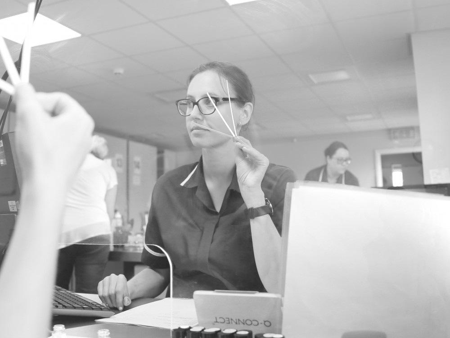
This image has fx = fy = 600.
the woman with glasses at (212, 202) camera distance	4.9 feet
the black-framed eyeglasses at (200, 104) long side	0.5 feet
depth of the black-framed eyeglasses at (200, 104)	4.9 feet
